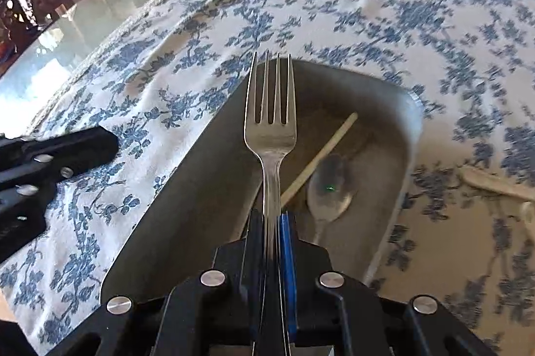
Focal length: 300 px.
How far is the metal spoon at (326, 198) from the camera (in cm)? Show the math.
Physical span ≈ 3.1 cm
Edges: (307, 201), (352, 196)
Apparent span = √((352 - 307)² + (201 - 196)²) = 45 px
Distance from the camera = focal length × physical span / apparent span = 300 × 3.1 / 45 = 20.7 cm
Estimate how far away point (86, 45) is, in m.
0.427
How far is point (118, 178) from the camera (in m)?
0.245
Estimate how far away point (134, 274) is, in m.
0.153
